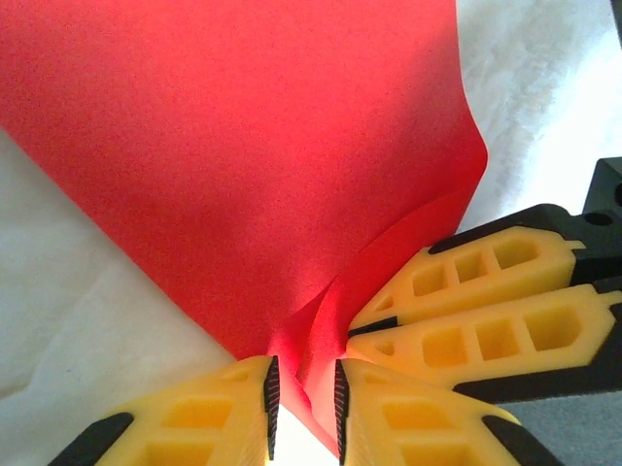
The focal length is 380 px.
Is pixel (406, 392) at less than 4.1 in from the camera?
Yes
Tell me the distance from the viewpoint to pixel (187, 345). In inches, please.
Roughly 3.3 in
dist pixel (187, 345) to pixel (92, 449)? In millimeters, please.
Roughly 31 mm
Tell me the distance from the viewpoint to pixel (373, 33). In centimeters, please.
Roughly 8.6 cm
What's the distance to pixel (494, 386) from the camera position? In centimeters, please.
Roughly 7.7 cm
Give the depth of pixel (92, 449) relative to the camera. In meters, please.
Roughly 0.055 m
